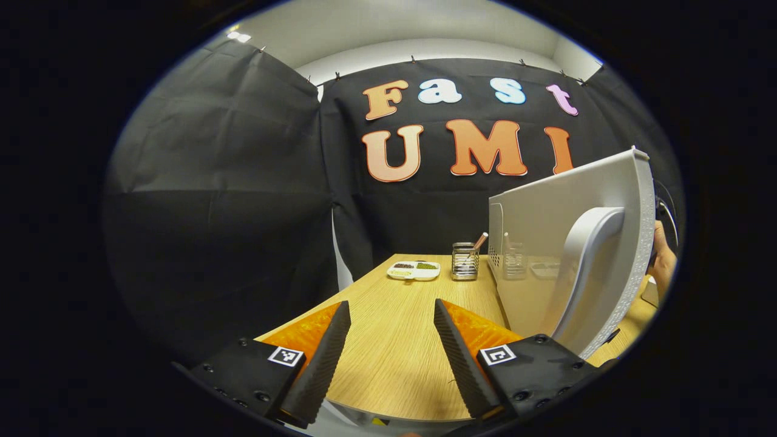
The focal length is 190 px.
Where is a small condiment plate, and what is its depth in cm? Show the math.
Pixel: (397, 272)
Edge pixels: (386, 271), (440, 271)
Apparent size = 440 − 386 = 54 px
True size ≈ 16.9 cm
Depth = focal length × true size / apparent size = 190 × 16.9 / 54 = 59.5 cm
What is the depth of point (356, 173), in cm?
101.5
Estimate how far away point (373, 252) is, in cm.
111.6
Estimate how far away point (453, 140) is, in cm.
80.7
